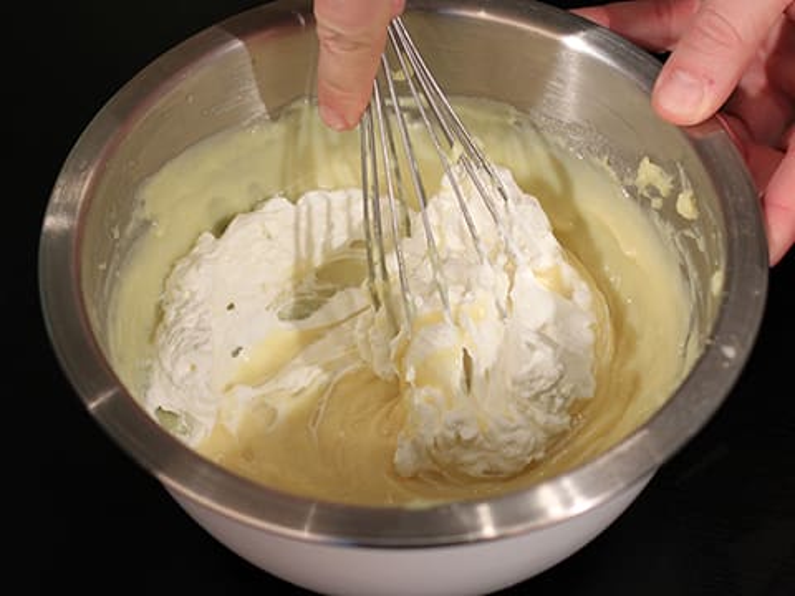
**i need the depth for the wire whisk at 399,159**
I'd say 54.4 cm.

